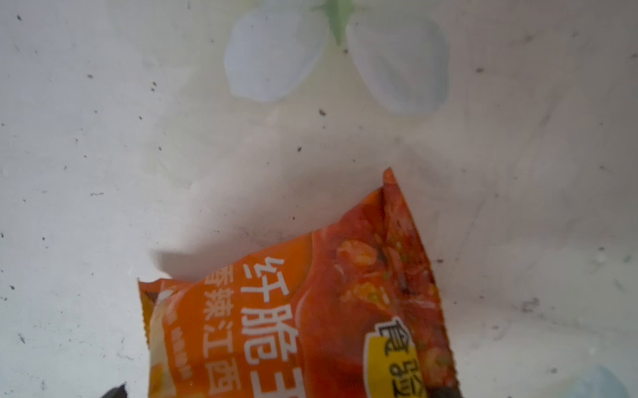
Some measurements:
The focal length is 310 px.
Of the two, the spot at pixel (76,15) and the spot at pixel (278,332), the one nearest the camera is the spot at pixel (278,332).
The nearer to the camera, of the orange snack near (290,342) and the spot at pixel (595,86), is the orange snack near (290,342).
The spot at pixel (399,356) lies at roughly 3 in from the camera.
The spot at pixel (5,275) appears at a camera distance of 6 in.
